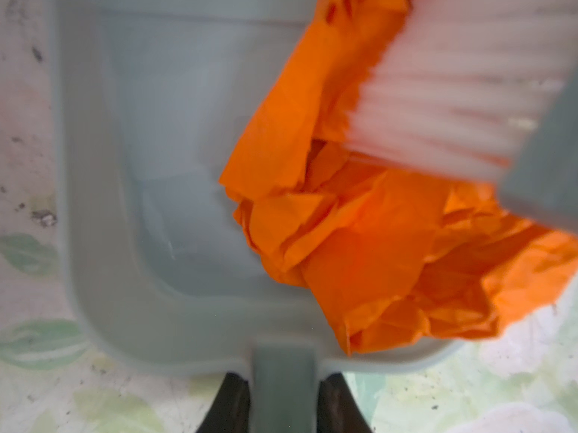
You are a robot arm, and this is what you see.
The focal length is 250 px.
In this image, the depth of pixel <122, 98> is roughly 7.8 cm.
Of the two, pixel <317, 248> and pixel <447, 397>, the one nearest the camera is pixel <317, 248>.
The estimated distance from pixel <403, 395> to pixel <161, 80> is 15.2 cm.
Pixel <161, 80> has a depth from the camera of 7.8 cm.
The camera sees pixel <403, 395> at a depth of 11.6 cm.
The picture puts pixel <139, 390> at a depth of 10.2 cm.
